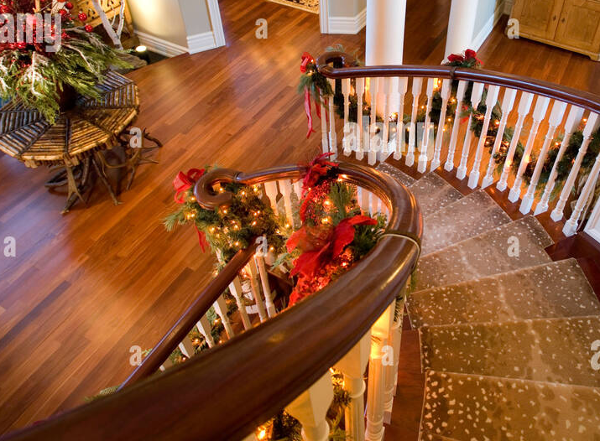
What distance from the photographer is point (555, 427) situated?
1.75 m

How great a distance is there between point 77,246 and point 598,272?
343 cm

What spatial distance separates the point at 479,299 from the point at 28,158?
124 inches

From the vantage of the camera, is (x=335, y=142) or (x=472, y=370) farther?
(x=335, y=142)

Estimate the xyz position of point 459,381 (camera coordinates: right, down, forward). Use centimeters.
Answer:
(61, 61, 187)

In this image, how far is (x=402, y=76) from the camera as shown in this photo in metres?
2.89

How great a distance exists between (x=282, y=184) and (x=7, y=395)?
2120 millimetres

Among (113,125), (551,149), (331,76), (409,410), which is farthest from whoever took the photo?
(113,125)

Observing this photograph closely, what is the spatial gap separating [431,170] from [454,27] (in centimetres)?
200

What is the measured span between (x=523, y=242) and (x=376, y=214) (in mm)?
1255

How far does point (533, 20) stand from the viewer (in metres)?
5.53

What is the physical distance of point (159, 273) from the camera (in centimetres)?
366

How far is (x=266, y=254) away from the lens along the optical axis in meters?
2.40

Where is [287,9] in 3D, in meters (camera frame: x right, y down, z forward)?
(-0.13, -2.69, 6.27)

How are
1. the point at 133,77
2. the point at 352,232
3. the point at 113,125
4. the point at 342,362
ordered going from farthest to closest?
the point at 133,77 → the point at 113,125 → the point at 352,232 → the point at 342,362

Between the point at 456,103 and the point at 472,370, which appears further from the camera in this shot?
the point at 456,103

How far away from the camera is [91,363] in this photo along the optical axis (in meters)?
3.27

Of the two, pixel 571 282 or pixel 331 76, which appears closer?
pixel 571 282

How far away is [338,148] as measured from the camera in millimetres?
3742

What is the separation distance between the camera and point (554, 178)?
2.56 metres

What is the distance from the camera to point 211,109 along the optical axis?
194 inches

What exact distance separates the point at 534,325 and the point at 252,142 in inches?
119

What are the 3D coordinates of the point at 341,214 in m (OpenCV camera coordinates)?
(0.14, -0.02, 1.58)
